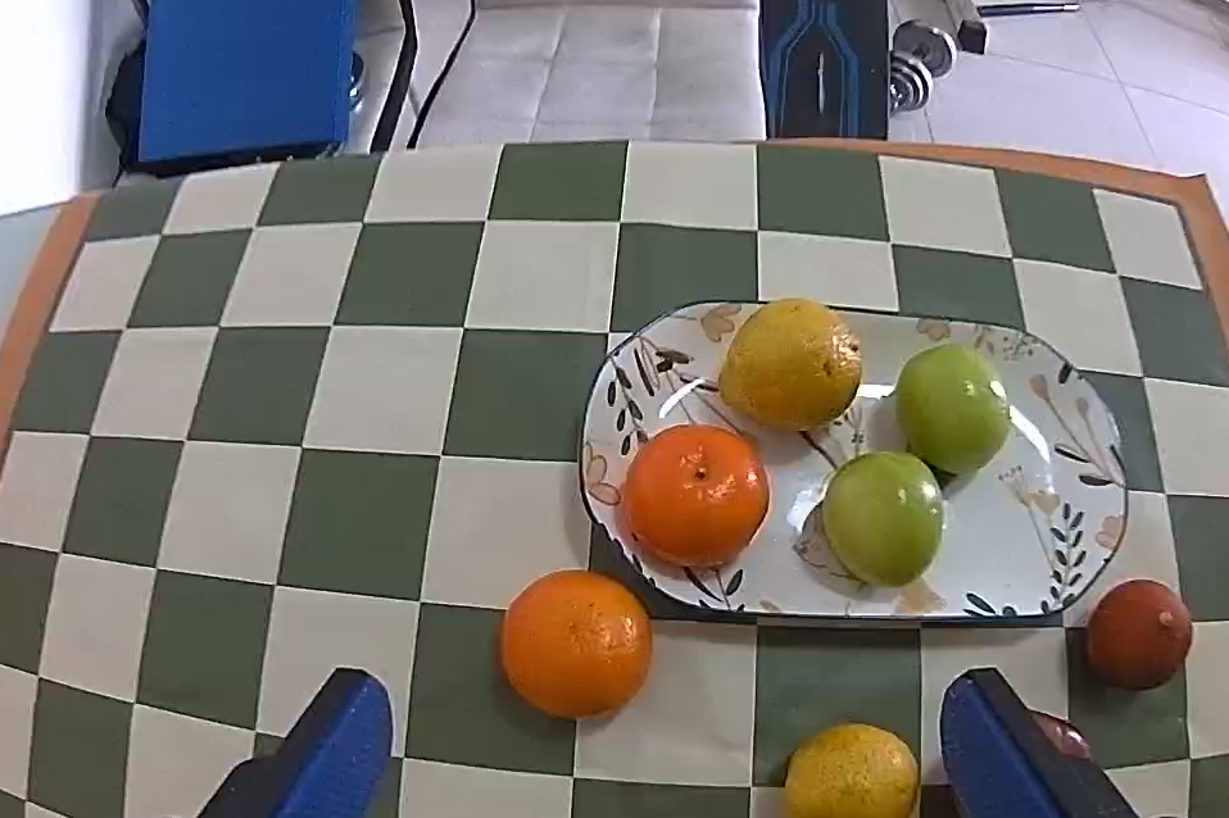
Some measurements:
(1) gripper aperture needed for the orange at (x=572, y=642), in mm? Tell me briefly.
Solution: Around 61 millimeters, I'd say.
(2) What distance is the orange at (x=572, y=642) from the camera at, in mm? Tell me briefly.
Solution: Maybe 300 millimeters.
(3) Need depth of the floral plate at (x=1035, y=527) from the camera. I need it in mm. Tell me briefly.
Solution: About 358 millimeters from the camera.
